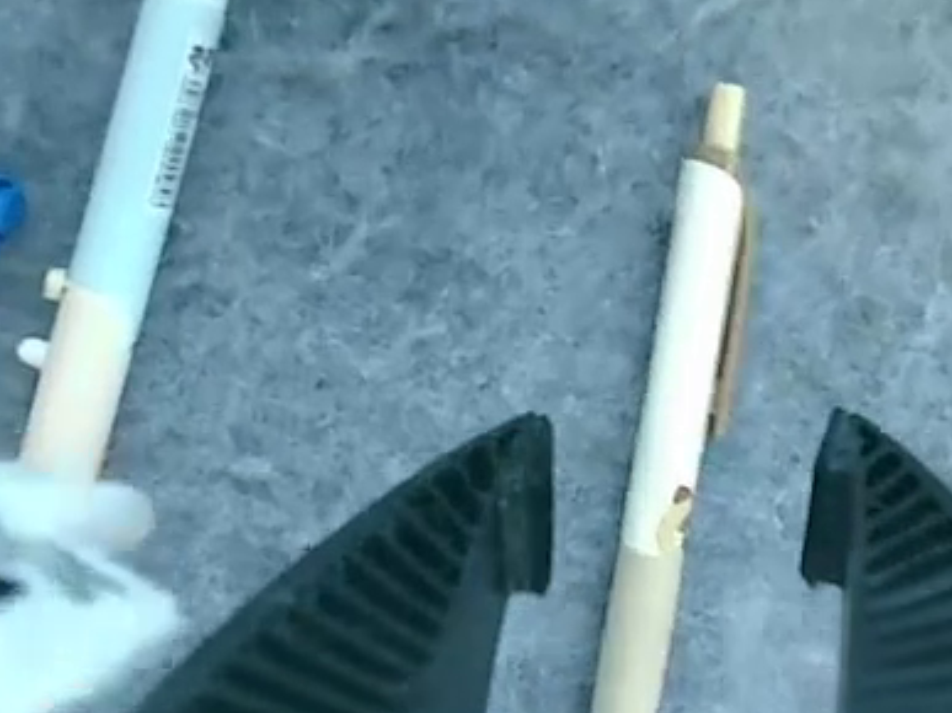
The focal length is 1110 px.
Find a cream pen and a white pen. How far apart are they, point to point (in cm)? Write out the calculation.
Cream pen: pixel (702, 264), depth ~ 17.8 cm
White pen: pixel (126, 212), depth ~ 17.7 cm
Gap across the image ~ 9.2 cm
Depth gap = 17.8 - 17.7 = 0.1 cm
Distance = sqrt(gap across the image**2 + depth gap**2) = sqrt(9.2**2 + 0.1**2) = 9.2 cm
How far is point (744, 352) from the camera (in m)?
0.187
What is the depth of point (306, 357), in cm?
18.5
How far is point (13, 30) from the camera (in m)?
0.182
